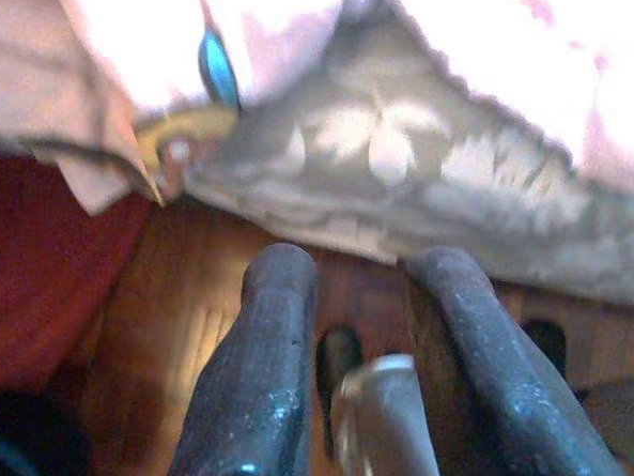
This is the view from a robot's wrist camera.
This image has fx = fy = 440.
[request] How far does the camera sit from the surface at column 221, row 44, in centimetres?
[reply] 19.2 cm
[request] If I'm looking through this camera, how far away is the surface at column 457, row 365, in centimetres?
[reply] 6.5 cm
[request] The surface at column 279, row 11 is how far from the camera, in centimetres?
[reply] 19.1 cm
[request] Let me know the depth of the surface at column 369, row 155. Answer in centimetres.
[reply] 27.3 cm
[request] Find the distance between the surface at column 12, row 359 and the camera. Answer in centimetres.
[reply] 47.2 cm
[request] When you look at this picture and think about how far things are from the camera, which would you say is nearer, the surface at column 128, row 88 or the surface at column 165, row 251?
[reply] the surface at column 128, row 88
